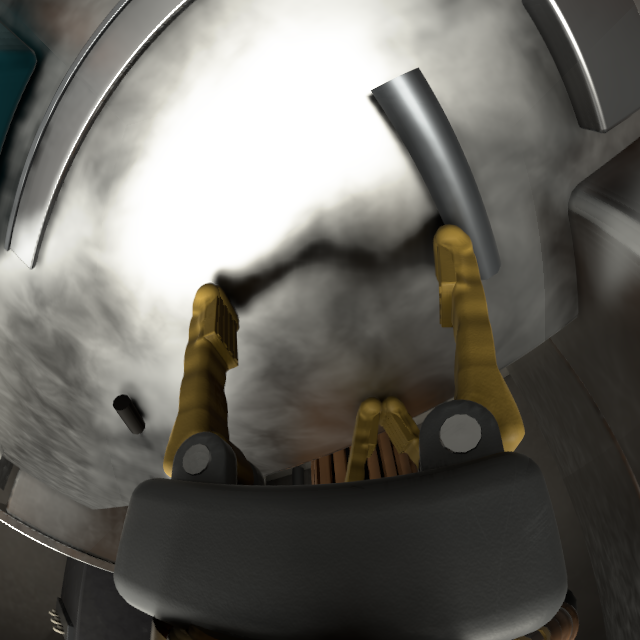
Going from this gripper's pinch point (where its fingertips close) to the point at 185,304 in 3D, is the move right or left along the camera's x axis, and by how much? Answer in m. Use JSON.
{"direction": "left", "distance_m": 0.080}

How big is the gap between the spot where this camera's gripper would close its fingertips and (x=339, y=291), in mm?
19

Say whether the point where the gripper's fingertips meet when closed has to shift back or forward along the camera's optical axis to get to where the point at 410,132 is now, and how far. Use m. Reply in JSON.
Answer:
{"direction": "back", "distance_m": 0.047}

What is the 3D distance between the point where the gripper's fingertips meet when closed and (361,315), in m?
0.039

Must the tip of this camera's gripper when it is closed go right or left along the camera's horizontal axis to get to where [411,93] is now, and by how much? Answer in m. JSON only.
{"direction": "right", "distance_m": 0.029}

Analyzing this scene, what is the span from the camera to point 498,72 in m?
0.078

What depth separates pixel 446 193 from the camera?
10.1cm

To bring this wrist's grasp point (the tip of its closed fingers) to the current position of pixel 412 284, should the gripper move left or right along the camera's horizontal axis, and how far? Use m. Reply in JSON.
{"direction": "right", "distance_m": 0.047}

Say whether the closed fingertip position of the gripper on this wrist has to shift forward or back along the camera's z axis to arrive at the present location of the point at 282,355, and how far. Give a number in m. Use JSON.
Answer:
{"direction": "forward", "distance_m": 0.045}

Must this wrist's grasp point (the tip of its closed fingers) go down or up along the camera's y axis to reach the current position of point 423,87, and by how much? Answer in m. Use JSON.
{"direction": "up", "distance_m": 0.062}

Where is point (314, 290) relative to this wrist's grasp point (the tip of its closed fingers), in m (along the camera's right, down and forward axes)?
(-0.006, 0.005, 0.016)

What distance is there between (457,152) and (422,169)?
16 mm

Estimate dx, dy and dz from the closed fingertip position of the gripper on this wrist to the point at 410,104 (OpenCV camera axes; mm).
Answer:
(28, -55, -57)

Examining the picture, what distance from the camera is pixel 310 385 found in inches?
7.82

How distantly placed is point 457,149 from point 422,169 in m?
0.017

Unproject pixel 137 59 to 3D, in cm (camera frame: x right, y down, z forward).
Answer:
(-7.8, -11.1, 6.8)

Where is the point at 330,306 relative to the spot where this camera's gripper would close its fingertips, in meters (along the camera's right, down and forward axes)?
(0.002, 0.013, 0.023)

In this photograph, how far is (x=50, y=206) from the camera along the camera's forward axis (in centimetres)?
9.9

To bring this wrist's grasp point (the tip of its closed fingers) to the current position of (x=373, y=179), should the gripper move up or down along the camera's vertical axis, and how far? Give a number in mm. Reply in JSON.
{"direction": "up", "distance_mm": 41}

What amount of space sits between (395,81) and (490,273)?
0.317 feet
